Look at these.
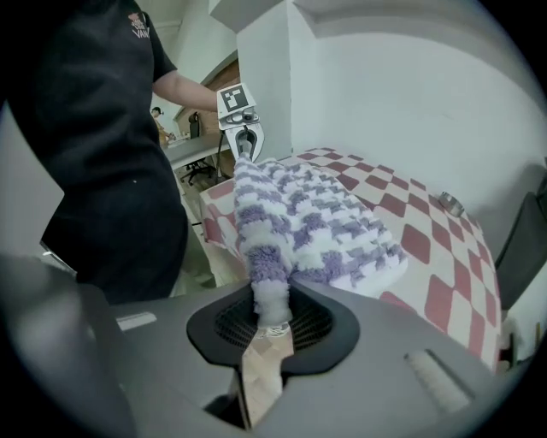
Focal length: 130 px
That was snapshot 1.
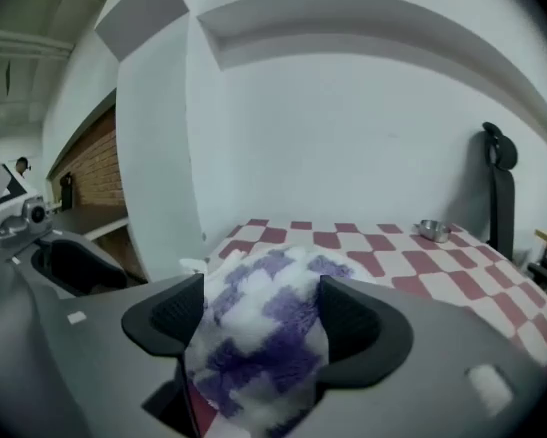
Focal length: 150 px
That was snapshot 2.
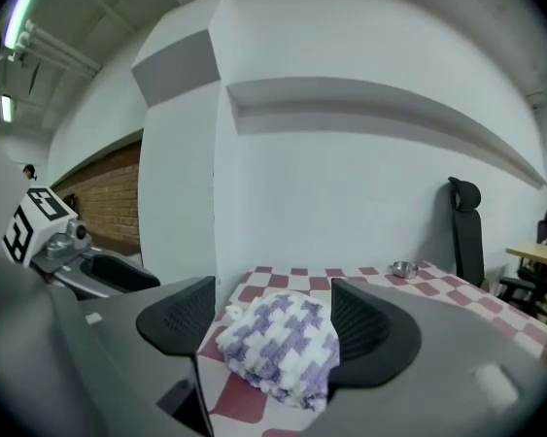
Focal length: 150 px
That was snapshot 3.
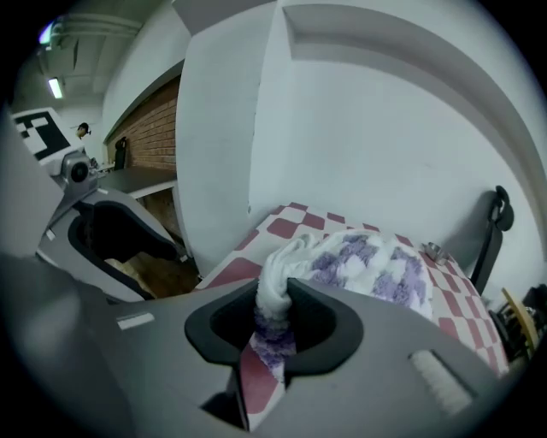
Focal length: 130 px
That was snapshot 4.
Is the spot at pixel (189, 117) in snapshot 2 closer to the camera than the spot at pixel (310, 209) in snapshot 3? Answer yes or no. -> yes
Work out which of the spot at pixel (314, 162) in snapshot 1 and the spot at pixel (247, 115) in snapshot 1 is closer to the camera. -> the spot at pixel (247, 115) in snapshot 1
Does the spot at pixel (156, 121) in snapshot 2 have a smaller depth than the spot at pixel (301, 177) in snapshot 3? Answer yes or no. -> yes
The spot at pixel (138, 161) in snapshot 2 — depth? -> about 14.4 inches
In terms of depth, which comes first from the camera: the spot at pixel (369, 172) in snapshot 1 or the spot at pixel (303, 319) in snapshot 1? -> the spot at pixel (303, 319) in snapshot 1
